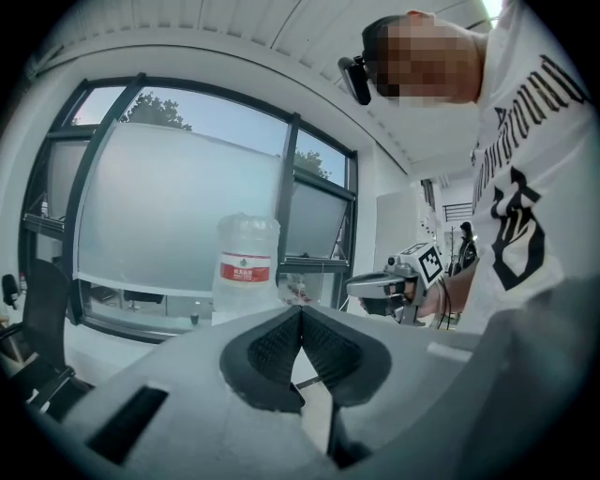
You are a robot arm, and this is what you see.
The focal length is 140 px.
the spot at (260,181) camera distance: 1.1 m
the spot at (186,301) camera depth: 1.0 m
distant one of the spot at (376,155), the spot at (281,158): the spot at (376,155)
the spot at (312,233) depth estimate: 1.5 m
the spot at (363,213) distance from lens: 1.5 m
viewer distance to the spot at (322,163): 1.6 m
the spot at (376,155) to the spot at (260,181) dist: 1.5 m
